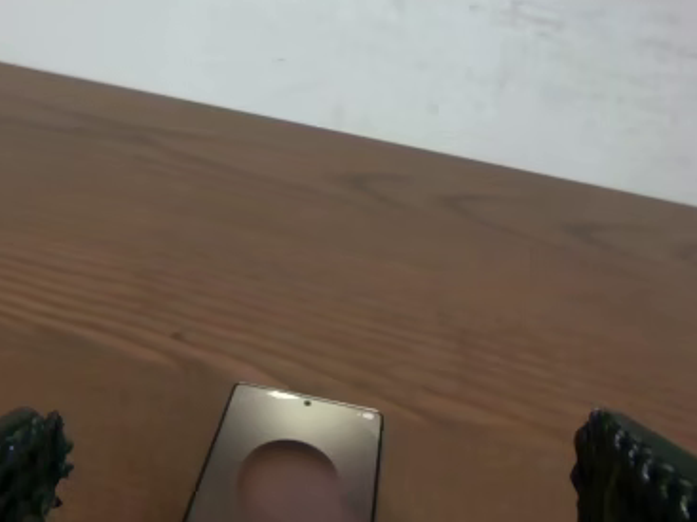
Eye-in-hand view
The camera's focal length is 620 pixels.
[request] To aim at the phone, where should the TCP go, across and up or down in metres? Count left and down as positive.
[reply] 0.016, 0.150
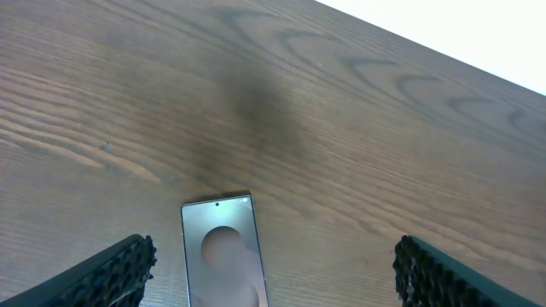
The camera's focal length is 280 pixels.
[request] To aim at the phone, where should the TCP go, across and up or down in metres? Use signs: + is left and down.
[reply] 0.051, 0.154
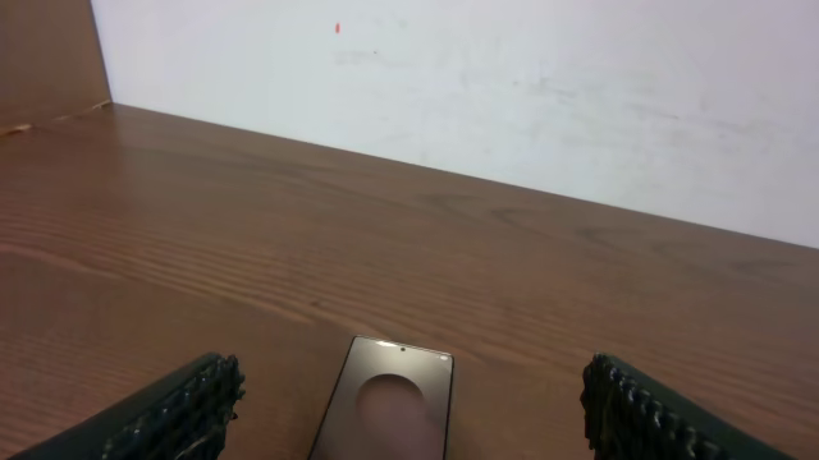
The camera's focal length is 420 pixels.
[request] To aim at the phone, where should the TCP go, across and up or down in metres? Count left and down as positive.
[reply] 0.016, 0.150
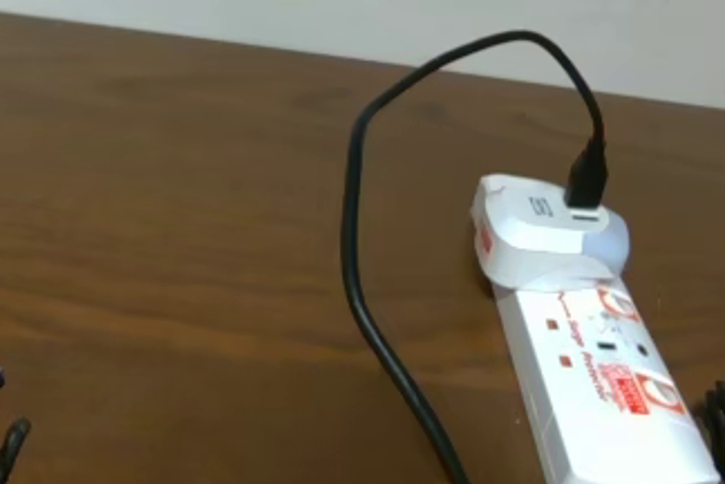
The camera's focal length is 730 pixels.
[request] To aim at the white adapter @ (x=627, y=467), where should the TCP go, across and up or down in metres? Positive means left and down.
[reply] -0.104, 0.138
